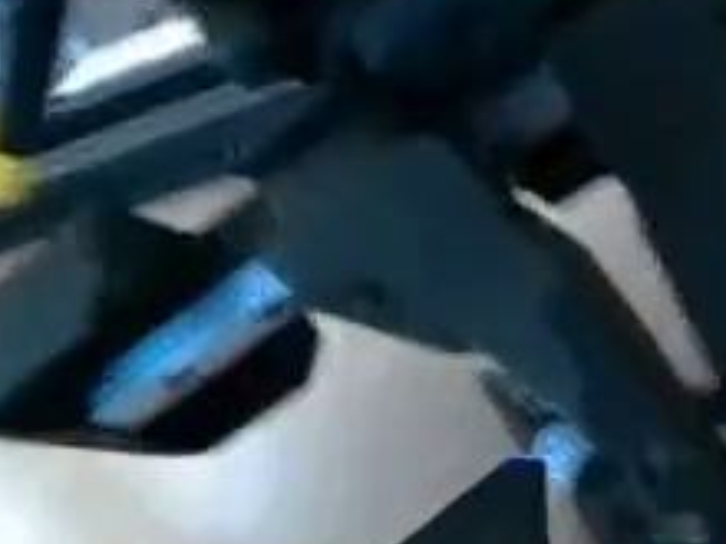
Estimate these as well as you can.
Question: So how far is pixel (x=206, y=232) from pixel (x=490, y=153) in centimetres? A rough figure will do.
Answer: roughly 5 centimeters

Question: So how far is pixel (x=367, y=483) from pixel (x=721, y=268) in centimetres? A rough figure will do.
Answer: roughly 10 centimeters

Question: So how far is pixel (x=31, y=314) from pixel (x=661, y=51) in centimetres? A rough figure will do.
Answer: roughly 10 centimeters

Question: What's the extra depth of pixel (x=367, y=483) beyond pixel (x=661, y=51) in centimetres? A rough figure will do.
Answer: roughly 7 centimeters

